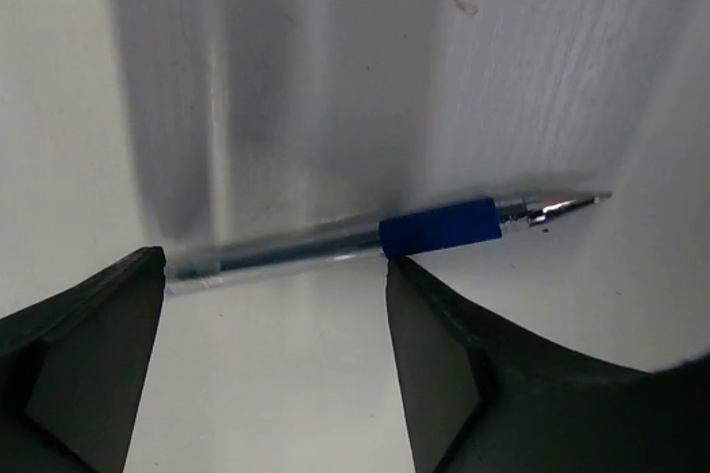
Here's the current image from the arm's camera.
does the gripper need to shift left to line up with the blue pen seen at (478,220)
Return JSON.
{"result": false}
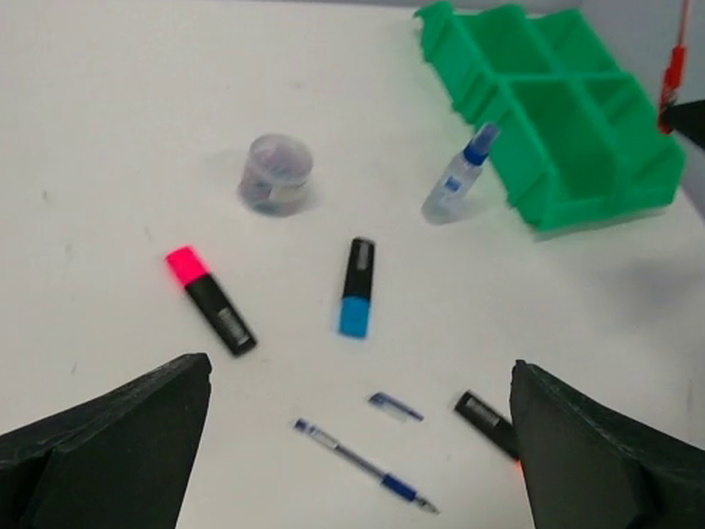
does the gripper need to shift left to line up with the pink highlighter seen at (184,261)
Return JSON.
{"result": true}
